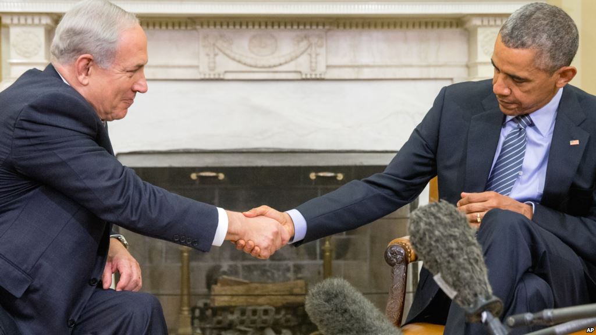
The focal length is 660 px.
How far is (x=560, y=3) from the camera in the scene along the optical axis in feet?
11.6

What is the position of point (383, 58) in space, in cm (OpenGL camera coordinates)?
(48, 60, -362)

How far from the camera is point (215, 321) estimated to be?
356 cm

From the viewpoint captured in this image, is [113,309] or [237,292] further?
[237,292]

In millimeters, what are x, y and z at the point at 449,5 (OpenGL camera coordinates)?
(801, 857, -3463)

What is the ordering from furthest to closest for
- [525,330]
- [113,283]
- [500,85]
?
[113,283], [500,85], [525,330]

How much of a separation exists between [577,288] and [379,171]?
1.82 meters

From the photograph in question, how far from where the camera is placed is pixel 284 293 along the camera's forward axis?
357 cm

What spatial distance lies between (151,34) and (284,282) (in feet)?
5.04

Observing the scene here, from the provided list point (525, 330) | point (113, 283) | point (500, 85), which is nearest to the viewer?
point (525, 330)

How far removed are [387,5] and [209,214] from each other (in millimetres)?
2034

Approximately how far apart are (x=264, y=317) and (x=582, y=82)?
2150mm

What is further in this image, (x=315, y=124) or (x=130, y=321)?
(x=315, y=124)

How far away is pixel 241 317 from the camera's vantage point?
11.6 ft

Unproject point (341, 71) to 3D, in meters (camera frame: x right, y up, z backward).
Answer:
(0.24, 0.53, -3.61)

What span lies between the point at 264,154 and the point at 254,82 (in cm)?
40

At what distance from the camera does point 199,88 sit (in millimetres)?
3594

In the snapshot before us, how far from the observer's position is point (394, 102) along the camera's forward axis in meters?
3.66

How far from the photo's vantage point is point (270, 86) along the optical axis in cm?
361

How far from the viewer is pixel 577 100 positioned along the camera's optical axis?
199cm

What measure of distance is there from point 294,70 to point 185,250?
44.8 inches

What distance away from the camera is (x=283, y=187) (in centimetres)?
352

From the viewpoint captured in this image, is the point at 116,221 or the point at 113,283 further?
the point at 113,283
